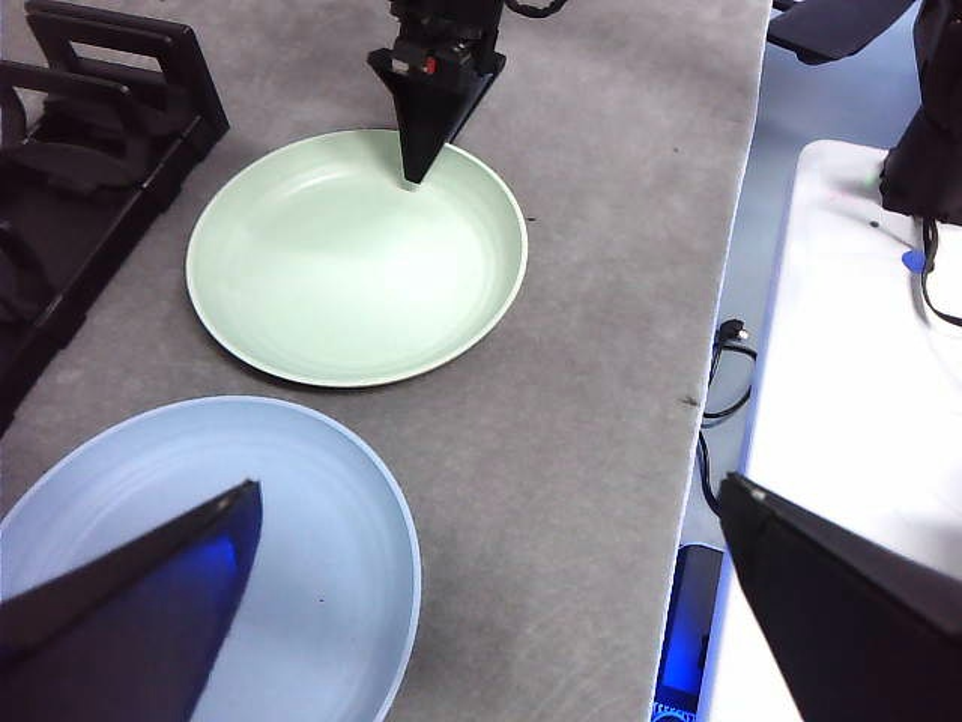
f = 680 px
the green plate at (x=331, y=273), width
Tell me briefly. 0.200 m
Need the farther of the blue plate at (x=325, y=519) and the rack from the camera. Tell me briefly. Looks like the rack.
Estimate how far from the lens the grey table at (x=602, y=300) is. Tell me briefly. The grey table sits about 0.417 m away.
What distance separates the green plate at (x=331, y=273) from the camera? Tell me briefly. Close to 0.422 m.
